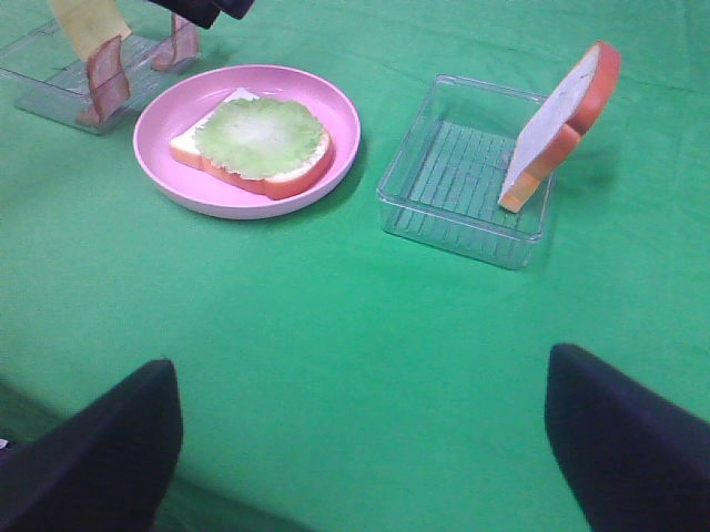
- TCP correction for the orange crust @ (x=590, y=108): 17.9 cm right, then 2.1 cm up.
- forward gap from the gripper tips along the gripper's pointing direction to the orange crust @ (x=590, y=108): 31.3 cm.
